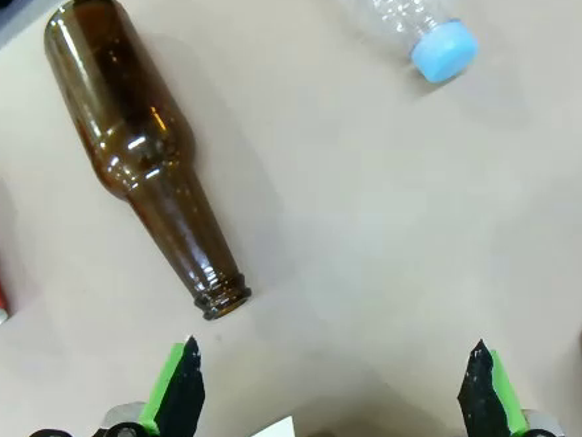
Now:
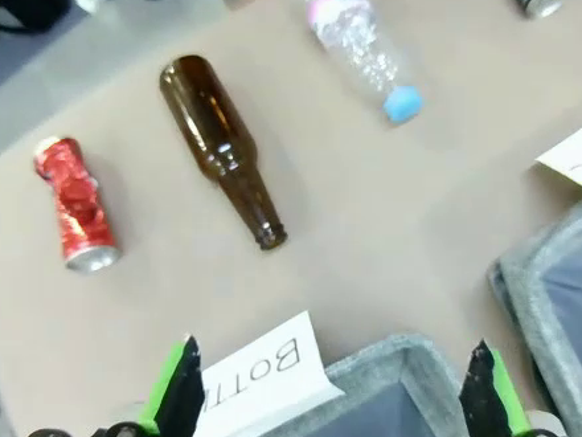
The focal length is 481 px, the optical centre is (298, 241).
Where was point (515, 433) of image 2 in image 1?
on the gripper
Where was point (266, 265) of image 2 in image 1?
[216, 337]
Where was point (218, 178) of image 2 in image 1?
[128, 194]
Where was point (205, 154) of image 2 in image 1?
[105, 155]
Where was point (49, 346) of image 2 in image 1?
out of view
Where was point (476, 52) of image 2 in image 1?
out of view
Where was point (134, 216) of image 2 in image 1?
[26, 252]
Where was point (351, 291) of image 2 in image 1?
[362, 378]
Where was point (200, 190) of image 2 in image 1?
[114, 209]
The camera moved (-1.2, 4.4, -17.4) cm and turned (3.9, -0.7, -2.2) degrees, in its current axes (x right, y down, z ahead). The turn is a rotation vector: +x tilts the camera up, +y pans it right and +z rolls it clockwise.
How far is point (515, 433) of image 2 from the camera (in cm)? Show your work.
Same point in image 1: it moves with the camera, so can't triangulate
Estimated depth: about 9.6 cm
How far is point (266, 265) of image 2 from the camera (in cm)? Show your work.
Same point in image 1: (216, 337)
Lens distortion: small
With the camera's turn undone = (216, 337) rotated by (-3.9, 0.7, 2.2) degrees = (216, 368)
Parallax in y = 368 - 265 = 103 px
Pixels from centre = 368 - 241 = 127 px
Depth = (focal length * move down - pixels from centre * move ahead) / parallax = (481 * 4.4 - 127 * (-17.4)) / 103 = (2116.4 - (-2209.8)) / 103 = 4326.2 / 103 = 42.0 cm
